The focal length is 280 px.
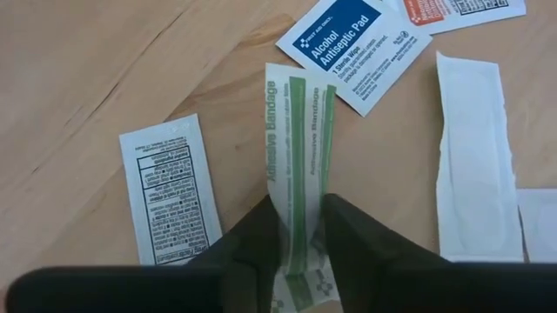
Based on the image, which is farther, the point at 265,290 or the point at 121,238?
the point at 121,238

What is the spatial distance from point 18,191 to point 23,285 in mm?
102

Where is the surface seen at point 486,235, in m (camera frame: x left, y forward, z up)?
(-0.084, 0.111, -0.031)

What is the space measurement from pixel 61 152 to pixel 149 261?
57mm

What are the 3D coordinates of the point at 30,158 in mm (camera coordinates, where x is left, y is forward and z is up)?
(99, 112, 0)

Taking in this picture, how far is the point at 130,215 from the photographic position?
109 millimetres

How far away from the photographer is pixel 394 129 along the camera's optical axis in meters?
0.12

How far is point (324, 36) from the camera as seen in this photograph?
4.87 inches

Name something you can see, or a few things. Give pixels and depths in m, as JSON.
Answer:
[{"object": "pale green adhesive bandage strip", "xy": [298, 130], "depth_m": 0.092}, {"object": "white packet", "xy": [170, 186], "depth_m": 0.112}, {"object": "alcohol wipe packet", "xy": [352, 47], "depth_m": 0.123}, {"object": "white strip", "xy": [478, 156], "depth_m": 0.116}]

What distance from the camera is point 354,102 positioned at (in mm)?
119

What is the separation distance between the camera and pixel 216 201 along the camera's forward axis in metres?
0.11

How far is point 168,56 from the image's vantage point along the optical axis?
0.12m

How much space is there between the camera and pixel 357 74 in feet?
0.40

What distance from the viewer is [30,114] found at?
115 mm

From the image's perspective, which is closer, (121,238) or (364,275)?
(364,275)

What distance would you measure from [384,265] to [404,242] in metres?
0.01

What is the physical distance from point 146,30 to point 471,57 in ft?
0.47
